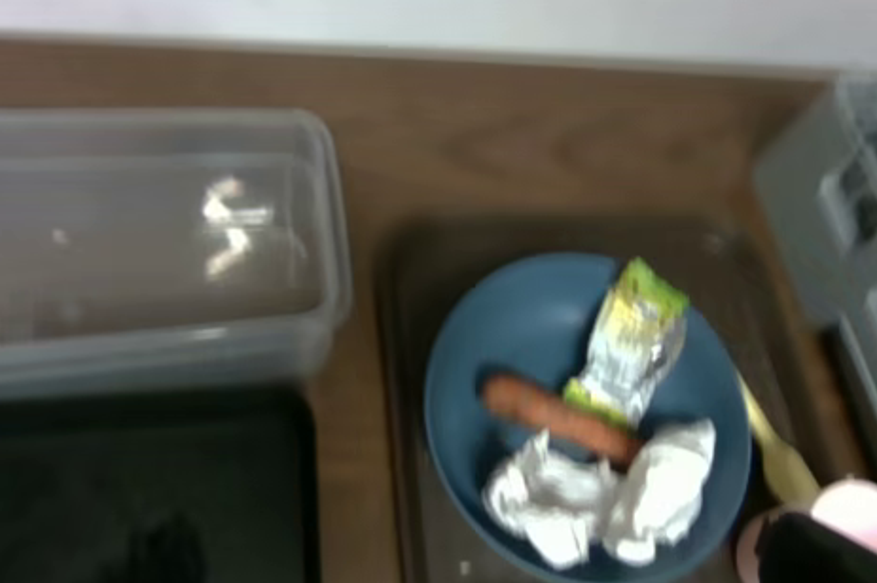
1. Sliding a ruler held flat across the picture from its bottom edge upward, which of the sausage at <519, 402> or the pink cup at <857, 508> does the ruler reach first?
The pink cup
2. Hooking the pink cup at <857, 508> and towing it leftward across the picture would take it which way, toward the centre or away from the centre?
Toward the centre
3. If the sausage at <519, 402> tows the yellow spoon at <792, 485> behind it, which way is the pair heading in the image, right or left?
Left
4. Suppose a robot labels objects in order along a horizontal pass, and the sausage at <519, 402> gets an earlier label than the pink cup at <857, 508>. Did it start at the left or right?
Left
